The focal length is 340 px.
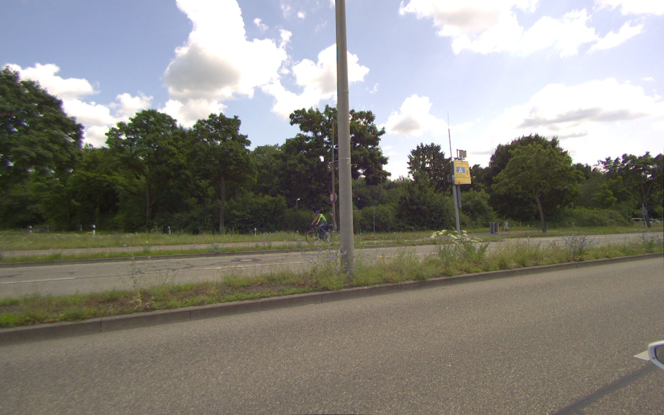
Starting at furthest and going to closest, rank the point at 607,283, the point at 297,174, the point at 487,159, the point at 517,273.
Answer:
the point at 487,159 > the point at 297,174 > the point at 517,273 > the point at 607,283

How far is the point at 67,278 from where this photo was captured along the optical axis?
305 inches

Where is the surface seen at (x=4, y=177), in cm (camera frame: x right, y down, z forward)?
(-2781, -264, 2869)

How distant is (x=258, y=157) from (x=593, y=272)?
47196mm

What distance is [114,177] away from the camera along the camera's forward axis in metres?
44.9

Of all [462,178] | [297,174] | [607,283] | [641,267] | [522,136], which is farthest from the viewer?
[522,136]

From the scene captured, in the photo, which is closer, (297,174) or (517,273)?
(517,273)

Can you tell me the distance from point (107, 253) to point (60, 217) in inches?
2252

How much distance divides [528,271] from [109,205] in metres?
63.3

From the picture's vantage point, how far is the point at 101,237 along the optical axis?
16964 mm

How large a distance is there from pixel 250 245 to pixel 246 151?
22.4 meters

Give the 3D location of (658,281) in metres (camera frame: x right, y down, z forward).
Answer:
(7.08, 1.50, 7.44)

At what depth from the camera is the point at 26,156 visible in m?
26.0

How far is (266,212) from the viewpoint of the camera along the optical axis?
33906 mm

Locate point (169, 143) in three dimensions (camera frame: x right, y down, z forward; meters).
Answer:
(-18.06, -6.99, 37.38)

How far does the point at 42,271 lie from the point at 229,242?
21.4ft

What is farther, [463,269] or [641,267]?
[641,267]

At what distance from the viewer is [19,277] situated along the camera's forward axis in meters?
7.85

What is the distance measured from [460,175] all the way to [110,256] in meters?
18.8

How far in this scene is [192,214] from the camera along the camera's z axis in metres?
36.7

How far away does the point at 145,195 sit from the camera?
42.6m

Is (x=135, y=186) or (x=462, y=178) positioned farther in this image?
(x=135, y=186)

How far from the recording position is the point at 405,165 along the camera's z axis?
70.9m
